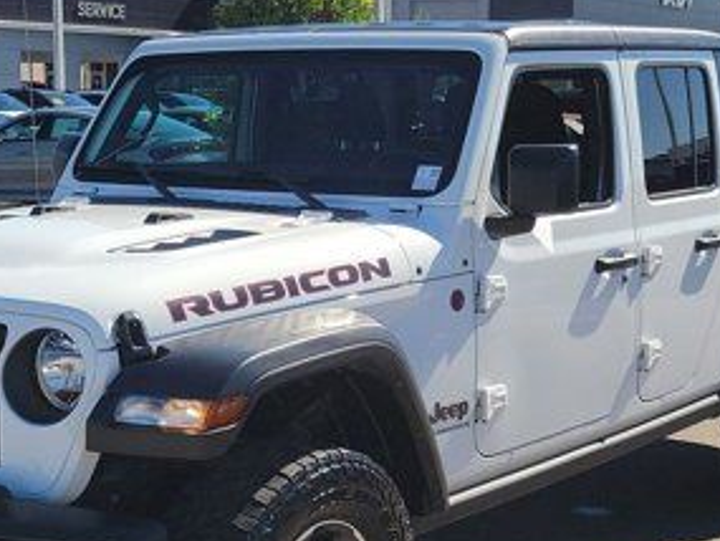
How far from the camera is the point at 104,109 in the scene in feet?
18.0

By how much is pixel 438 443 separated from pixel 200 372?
1095mm

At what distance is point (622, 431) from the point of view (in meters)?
5.34

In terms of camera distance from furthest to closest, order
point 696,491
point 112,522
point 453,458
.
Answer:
point 696,491 → point 453,458 → point 112,522

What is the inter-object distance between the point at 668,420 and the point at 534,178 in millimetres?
1606

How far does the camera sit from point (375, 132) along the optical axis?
4757 mm

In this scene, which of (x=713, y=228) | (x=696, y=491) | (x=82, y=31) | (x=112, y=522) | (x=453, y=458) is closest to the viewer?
(x=112, y=522)

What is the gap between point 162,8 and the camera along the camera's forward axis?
6290 cm

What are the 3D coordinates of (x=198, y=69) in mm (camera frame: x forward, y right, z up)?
(5231, -555, 686)

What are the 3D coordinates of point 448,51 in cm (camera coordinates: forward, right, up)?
(476, 27, 67)

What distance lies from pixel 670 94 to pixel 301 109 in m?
1.50

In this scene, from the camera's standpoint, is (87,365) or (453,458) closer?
(87,365)

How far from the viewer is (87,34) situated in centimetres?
5858

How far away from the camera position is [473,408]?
4.51m

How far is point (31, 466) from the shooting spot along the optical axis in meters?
3.55

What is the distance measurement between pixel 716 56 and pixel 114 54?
183 feet

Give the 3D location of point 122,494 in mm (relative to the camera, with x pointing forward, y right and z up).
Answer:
(3658, -579, -545)

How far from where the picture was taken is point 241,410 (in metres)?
3.49

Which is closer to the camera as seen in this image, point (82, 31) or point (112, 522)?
point (112, 522)

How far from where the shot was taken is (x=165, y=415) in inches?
134

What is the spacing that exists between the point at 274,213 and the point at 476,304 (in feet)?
2.24

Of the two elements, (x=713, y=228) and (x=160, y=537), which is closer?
(x=160, y=537)

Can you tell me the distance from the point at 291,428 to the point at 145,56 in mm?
2008
